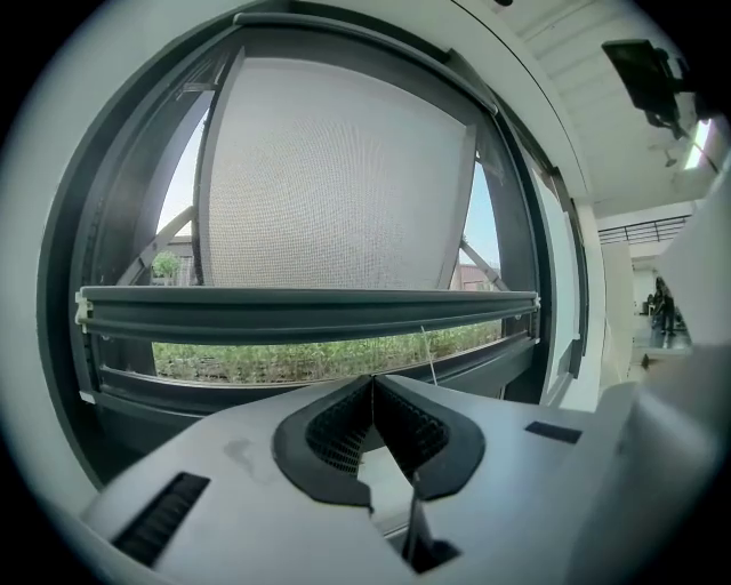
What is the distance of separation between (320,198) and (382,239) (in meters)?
0.211

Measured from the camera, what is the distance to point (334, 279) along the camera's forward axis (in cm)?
48.9

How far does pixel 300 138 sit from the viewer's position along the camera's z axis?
0.333 meters

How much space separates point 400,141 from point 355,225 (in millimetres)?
303

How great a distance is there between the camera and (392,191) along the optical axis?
1.542ft

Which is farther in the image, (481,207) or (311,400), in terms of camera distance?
(481,207)

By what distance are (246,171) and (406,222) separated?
1.525 feet

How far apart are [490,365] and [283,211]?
0.536 meters

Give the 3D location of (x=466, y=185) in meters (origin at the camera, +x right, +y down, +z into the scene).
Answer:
(0.346, -0.377, 0.517)

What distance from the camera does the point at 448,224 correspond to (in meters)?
0.579

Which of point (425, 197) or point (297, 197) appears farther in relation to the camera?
point (425, 197)

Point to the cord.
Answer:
(431,355)

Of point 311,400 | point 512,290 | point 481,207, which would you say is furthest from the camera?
point 481,207

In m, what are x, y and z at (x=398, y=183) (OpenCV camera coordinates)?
(0.084, -0.322, 0.467)

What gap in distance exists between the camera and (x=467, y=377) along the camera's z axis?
0.672 feet

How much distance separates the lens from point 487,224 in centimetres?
49.8

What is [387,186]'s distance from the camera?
46.0 cm

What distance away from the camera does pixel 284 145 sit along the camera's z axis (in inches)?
12.83
